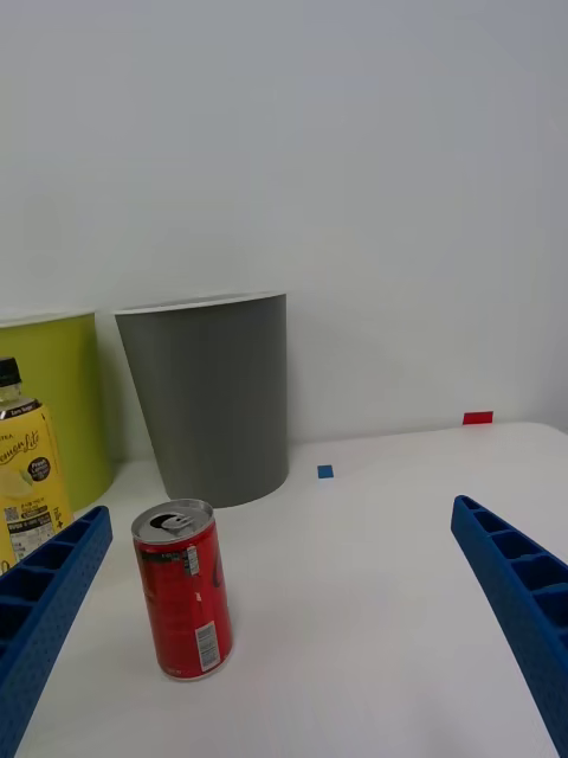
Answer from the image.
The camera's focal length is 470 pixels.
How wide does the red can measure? 5.0 centimetres.
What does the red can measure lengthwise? 11.3 centimetres.
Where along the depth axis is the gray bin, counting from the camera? 48.5 centimetres.
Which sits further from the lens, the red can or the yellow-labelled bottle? The yellow-labelled bottle.
